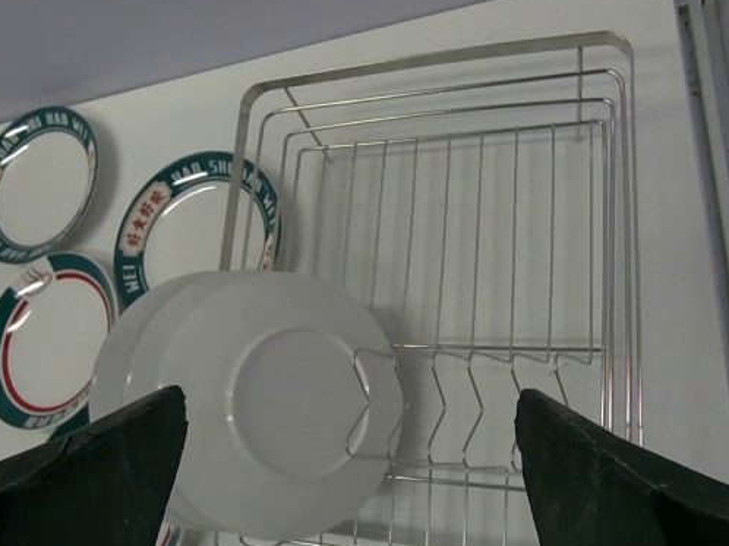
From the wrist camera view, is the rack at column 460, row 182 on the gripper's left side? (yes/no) No
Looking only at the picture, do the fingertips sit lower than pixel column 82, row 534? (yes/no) No.
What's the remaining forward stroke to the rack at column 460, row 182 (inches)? Roughly 14 inches.
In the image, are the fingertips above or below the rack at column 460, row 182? Below.
